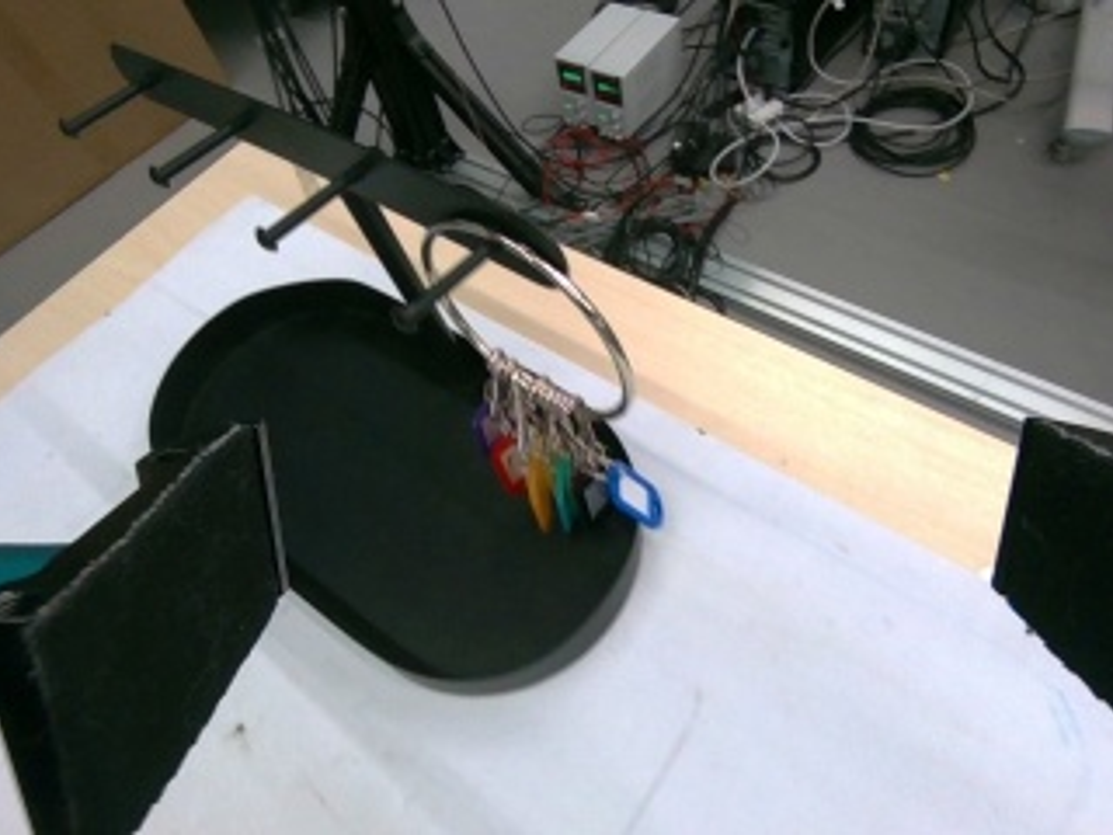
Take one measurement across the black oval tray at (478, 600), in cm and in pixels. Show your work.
Real span ~ 12.8 cm
Edges: (292, 588), (471, 413)
Span in pixels = sqrt((471 - 292)**2 + (588 - 413)**2) = 250 px
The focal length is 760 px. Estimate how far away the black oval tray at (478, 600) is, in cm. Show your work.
Depth = focal length * real span / span in pixels = 760 * 12.8 / 250 = 38.9 cm
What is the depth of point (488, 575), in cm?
36.4
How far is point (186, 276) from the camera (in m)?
0.53
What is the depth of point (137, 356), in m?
0.49
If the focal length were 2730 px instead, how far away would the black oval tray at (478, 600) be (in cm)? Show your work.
Depth = focal length * real span / span in pixels = 2730 * 12.8 / 250 = 139.8 cm
